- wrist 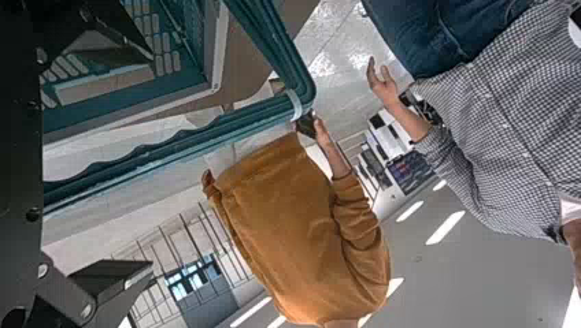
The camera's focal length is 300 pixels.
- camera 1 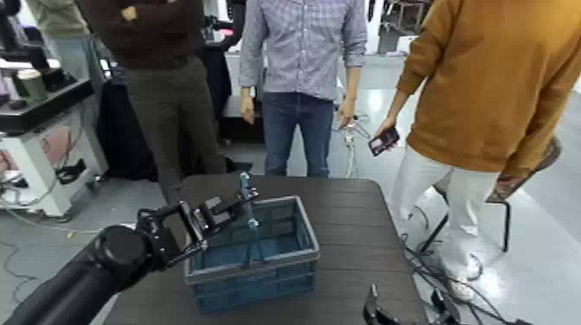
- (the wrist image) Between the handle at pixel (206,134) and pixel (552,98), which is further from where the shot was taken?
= pixel (552,98)
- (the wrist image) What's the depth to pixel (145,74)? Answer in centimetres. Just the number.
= 31.5
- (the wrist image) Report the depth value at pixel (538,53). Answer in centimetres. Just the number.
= 65.2
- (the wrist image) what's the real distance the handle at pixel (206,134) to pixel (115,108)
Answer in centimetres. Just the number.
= 18.2
